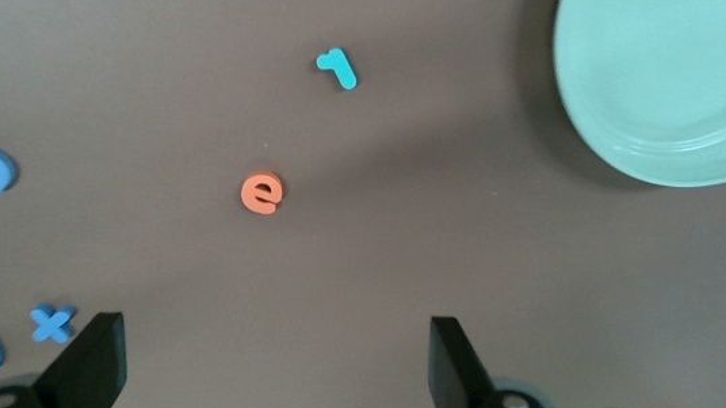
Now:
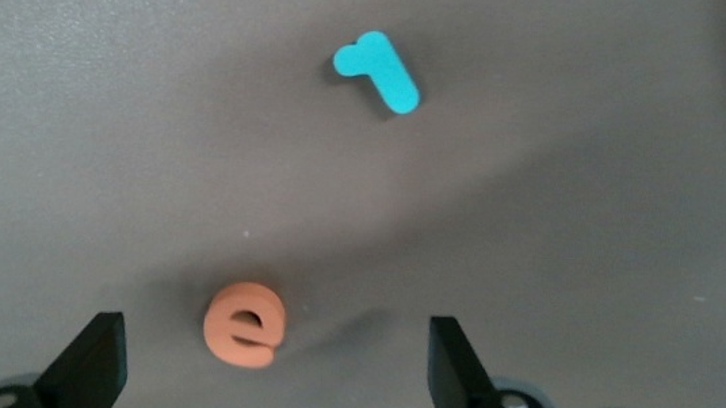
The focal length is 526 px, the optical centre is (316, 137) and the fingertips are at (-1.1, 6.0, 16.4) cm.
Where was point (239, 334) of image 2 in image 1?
[259, 196]
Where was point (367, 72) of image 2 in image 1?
[332, 68]
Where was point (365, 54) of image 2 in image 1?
[331, 59]
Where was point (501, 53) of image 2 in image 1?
[399, 61]
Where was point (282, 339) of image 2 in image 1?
[281, 200]
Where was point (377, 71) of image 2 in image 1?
[337, 67]
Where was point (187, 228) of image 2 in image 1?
[235, 140]
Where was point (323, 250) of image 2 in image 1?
[304, 155]
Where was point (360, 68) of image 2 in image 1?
[329, 66]
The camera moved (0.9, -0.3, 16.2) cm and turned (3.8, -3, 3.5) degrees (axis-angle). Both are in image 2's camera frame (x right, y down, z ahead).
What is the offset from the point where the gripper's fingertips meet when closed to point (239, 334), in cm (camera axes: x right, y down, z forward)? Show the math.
Match in image 1: (259, 196)
Lens distortion: small
Without the rotation = (259, 196) rotated by (-3.8, 3, -3.5) degrees = (291, 234)
Shift in y = 234 - 334 = -100 px
Pixels from centre = 234 - 137 = 97 px
Depth = (focal length * move down - pixels from centre * move ahead) / shift = (526 * (-0.3) - 97 * 16.2) / (-100) = (-157.8 - 1571.4) / (-100) = -1729.2 / (-100) = 17.3 cm
Right of the camera = (x - centre x) * depth / focal length = (239 - 316) * 17.3 / 526 = -2.5 cm
Down from the camera = (y - centre y) * depth / focal length = (334 - 137) * 17.3 / 526 = 6.5 cm
From the fingertips = (right, down, depth) - fingertips = (-2.5, 6.5, 17.3) - (-1.1, 6.0, 16.4) = (-1.4, 0.5, 0.9) cm
Between the fingers? maybe
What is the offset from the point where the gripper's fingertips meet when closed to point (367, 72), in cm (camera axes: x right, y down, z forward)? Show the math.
Match in image 1: (332, 68)
Lens distortion: small
Without the rotation = (332, 68) rotated by (-3.8, 3, -3.5) degrees = (356, 101)
Shift in y = 101 - 72 = 29 px
Pixels from centre = 101 - 137 = -36 px
Depth = (focal length * move down - pixels from centre * move ahead) / shift = (526 * (-0.3) - (-36) * 16.2) / 29 = (-157.8 - (-583.2)) / 29 = 425.4 / 29 = 14.7 cm
Right of the camera = (x - centre x) * depth / focal length = (367 - 316) * 14.7 / 526 = 1.4 cm
Down from the camera = (y - centre y) * depth / focal length = (72 - 137) * 14.7 / 526 = -1.8 cm
From the fingertips = (right, down, depth) - fingertips = (1.4, -1.8, 14.7) - (-1.1, 6.0, 16.4) = (2.5, -7.8, -1.7) cm
Between the fingers? no
